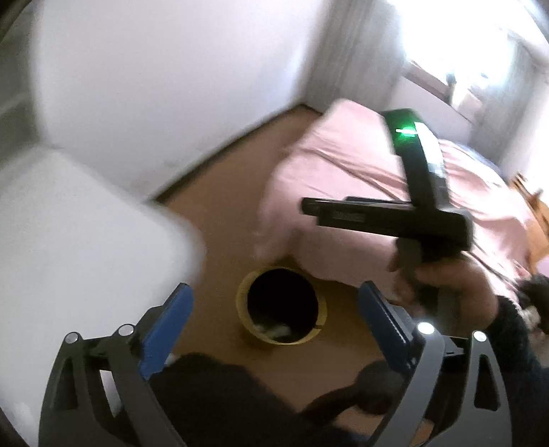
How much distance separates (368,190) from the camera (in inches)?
31.31

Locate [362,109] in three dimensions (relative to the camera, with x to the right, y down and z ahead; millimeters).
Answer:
(817, -1055, 1724)

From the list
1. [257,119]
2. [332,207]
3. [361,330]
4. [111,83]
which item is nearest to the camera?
[332,207]

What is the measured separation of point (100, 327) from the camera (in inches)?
4.57

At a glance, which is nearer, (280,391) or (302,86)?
(280,391)

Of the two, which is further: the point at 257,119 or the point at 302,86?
the point at 302,86

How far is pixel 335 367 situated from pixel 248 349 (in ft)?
1.141

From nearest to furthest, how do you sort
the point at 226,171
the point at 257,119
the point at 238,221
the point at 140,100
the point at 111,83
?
the point at 111,83
the point at 140,100
the point at 238,221
the point at 226,171
the point at 257,119

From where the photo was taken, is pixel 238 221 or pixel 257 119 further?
pixel 257 119

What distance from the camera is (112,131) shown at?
1.803 ft

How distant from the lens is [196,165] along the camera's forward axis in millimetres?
1181

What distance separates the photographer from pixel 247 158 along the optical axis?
148.9 cm

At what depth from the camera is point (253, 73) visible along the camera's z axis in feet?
3.927

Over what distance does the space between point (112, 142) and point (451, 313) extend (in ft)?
3.038

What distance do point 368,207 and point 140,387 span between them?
0.186 meters

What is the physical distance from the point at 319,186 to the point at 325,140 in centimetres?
40.8

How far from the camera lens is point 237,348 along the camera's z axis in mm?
683

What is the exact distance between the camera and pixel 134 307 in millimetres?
137

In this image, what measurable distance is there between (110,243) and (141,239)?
0.112ft

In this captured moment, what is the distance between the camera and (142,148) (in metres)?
0.735

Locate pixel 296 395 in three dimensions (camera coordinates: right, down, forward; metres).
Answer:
(0.080, 0.606, 0.599)

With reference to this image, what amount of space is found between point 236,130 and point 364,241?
48.16 inches

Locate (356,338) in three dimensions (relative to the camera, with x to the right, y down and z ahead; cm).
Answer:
(35.1, 48.6, 79.6)
